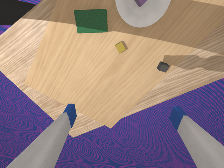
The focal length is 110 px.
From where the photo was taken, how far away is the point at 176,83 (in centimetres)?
44.9

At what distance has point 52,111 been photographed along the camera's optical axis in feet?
1.73

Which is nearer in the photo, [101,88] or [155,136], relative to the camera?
[101,88]

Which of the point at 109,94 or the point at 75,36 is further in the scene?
the point at 109,94

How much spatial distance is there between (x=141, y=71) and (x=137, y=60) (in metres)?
0.04

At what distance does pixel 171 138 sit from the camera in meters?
1.99

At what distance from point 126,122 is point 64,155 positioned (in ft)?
4.89

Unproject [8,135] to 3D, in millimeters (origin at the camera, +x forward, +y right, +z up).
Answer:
(2025, -1836, -904)

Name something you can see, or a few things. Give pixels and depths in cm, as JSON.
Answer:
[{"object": "cube", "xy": [163, 66], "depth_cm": 38.9}, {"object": "block", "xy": [120, 47], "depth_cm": 37.2}, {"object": "sponge", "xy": [91, 21], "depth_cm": 32.9}]

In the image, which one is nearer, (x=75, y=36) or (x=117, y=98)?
(x=75, y=36)

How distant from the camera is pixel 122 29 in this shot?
360 millimetres

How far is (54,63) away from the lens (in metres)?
0.42

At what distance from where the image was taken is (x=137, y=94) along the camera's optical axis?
18.74 inches

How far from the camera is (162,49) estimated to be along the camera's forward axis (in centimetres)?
38.7

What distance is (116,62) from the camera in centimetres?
41.2

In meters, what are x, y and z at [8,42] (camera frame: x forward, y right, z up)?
(0.387, -0.350, 0.139)

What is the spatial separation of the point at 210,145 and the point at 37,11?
0.47 meters

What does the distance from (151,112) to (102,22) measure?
1.64 meters
